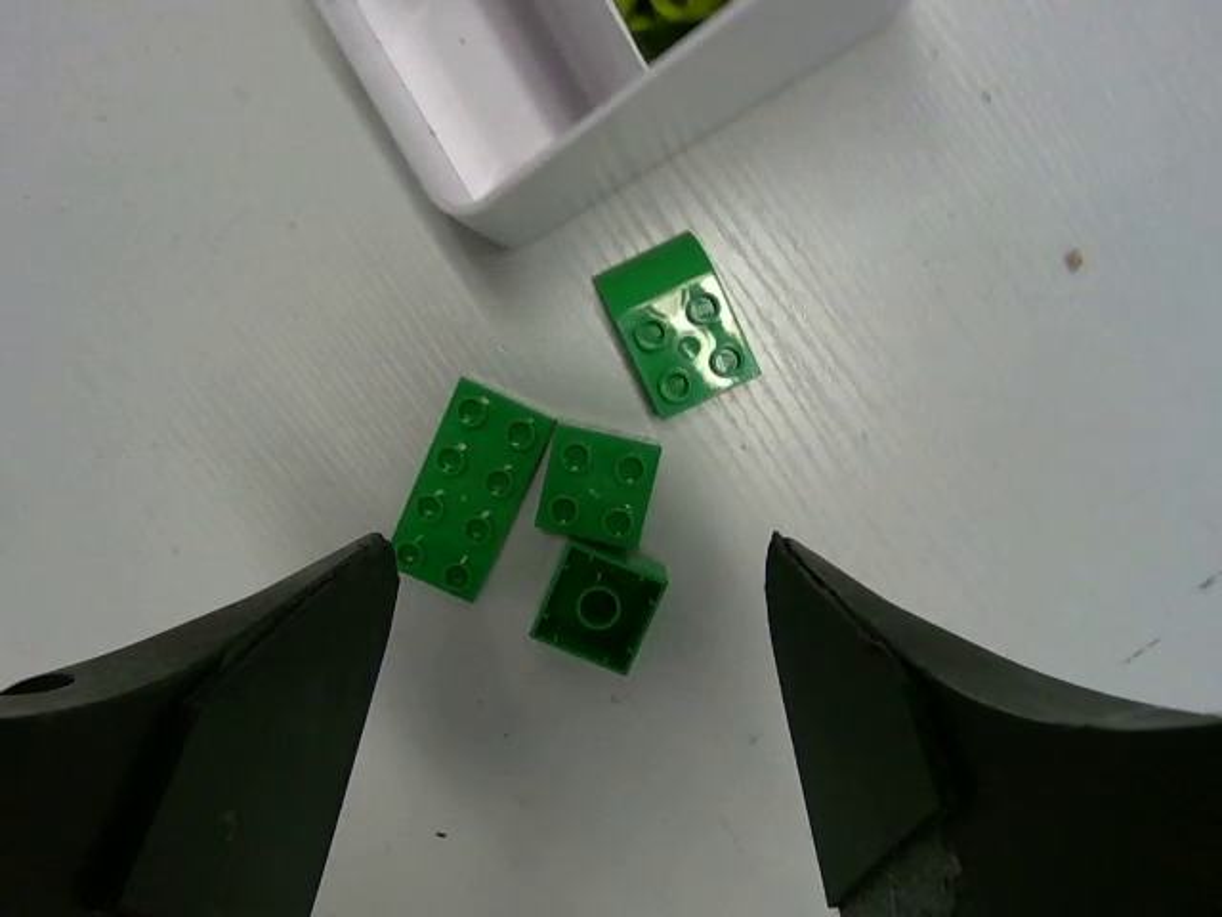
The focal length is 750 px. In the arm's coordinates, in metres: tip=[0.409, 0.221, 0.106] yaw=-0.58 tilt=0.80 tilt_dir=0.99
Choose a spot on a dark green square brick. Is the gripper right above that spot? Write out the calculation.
Dark green square brick: at (604, 597)
Going straight down, the gripper lands at: (590, 506)
Error right in the image: about 0.004 m
Error up in the image: about -0.027 m
Image right, in the arm's axes = (cos(yaw), sin(yaw)) = (cos(-0.58), sin(-0.58)) = (0.836, -0.548)
Image up, in the arm's axes = (-sin(yaw), cos(yaw)) = (0.548, 0.836)
Move = error right * image right + error up * image up = 0.004 * (0.836, -0.548) + (-0.027) * (0.548, 0.836) = (-0.011, -0.025) m
Goal = tip + move = (0.409, 0.221) + (-0.011, -0.025) = (0.398, 0.196) m
Length of the move = sqrt((-0.011)^2 + (-0.025)^2) = 0.027 m
Lined up (within 0.02 m)? 0.027 >= 0.02, so no
